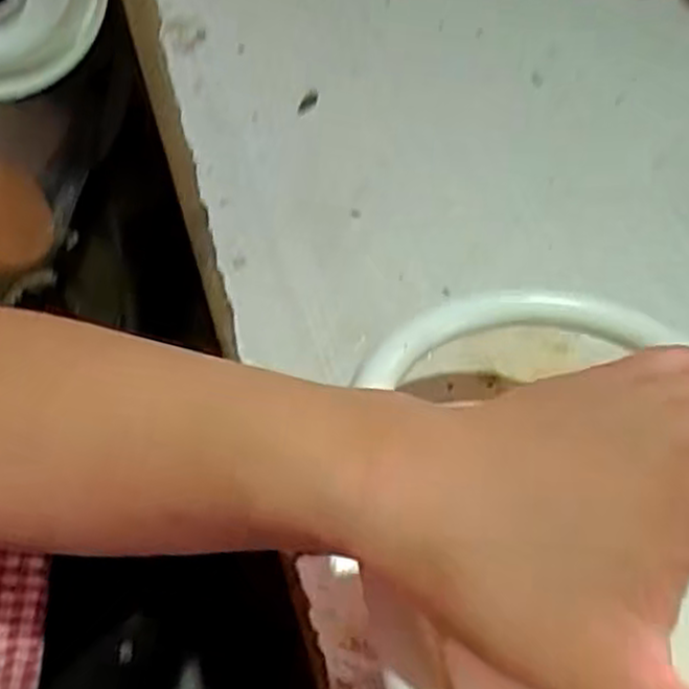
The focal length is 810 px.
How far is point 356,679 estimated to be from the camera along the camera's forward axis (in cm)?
42.3

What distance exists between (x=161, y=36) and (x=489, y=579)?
1.686 ft

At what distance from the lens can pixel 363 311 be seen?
20.48 inches

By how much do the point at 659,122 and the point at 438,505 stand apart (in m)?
0.456

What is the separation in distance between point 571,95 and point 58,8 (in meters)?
0.387

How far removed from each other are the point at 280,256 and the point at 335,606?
0.209m

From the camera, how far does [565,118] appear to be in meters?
0.597

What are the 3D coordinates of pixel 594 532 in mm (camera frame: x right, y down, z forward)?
(63, 46, 207)

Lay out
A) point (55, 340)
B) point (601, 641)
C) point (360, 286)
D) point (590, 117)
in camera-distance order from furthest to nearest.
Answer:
point (590, 117) → point (360, 286) → point (55, 340) → point (601, 641)

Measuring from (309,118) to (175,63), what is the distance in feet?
0.384

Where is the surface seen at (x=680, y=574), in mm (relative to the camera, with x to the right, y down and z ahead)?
(82, 56, 204)

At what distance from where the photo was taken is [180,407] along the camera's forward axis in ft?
0.889

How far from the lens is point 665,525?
0.203 m

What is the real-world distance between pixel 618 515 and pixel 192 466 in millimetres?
128

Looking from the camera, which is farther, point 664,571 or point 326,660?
point 326,660

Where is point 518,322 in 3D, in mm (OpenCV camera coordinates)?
(86, -11, 400)

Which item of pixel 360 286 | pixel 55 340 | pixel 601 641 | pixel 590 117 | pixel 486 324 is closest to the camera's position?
pixel 601 641

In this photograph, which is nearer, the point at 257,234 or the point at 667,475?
the point at 667,475

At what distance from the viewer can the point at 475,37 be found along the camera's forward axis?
0.614m

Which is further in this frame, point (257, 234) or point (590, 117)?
point (590, 117)

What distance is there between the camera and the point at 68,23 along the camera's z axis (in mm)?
590

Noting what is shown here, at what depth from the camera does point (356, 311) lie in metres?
0.519

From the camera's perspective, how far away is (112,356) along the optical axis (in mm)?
300
